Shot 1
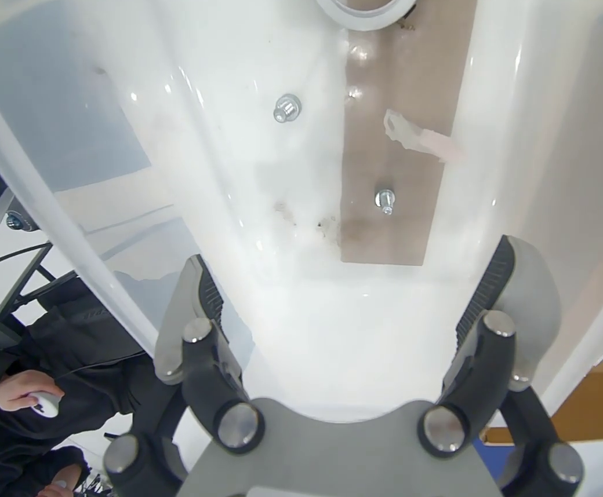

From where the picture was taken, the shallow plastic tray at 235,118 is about 15.9cm away.
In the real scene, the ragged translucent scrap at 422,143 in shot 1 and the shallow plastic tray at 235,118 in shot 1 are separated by 10.7cm, point to point.
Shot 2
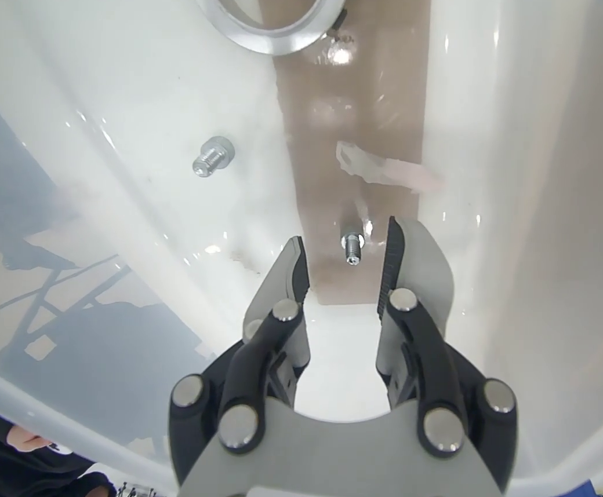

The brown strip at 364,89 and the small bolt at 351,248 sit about 7.2cm from each other.
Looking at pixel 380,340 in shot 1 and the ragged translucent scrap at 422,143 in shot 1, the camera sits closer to the ragged translucent scrap at 422,143 in shot 1.
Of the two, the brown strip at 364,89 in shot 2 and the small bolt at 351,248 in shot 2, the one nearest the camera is the brown strip.
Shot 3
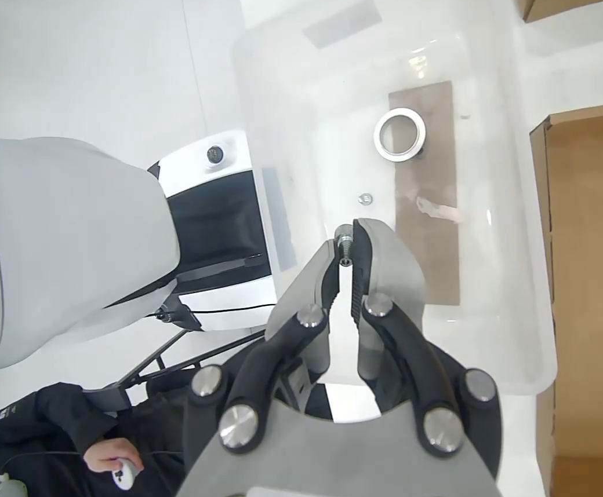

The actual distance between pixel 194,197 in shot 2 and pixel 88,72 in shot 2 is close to 6.5cm.
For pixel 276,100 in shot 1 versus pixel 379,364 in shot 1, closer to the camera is pixel 276,100 in shot 1.
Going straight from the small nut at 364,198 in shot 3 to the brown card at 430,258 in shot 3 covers 9.1cm.
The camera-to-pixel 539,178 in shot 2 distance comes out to 11.3cm.
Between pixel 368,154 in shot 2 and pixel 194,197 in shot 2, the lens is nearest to pixel 368,154 in shot 2.
